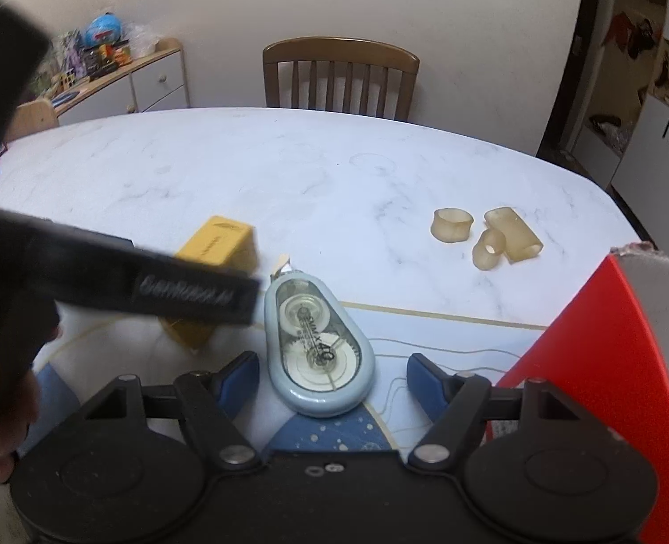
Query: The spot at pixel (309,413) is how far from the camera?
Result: Roughly 13.9 cm.
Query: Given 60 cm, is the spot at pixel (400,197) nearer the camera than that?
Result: Yes.
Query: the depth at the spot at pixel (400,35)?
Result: Approximately 80.9 cm.
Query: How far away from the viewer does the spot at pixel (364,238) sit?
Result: 23.7 cm, roughly.
